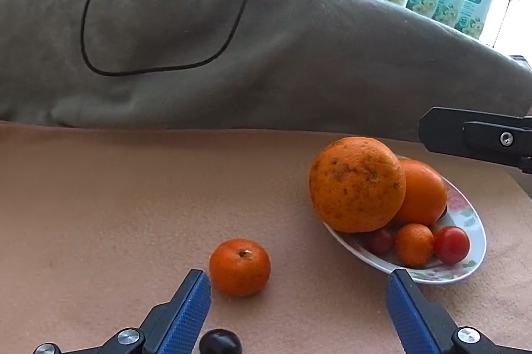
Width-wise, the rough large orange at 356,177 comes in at 7.0cm.
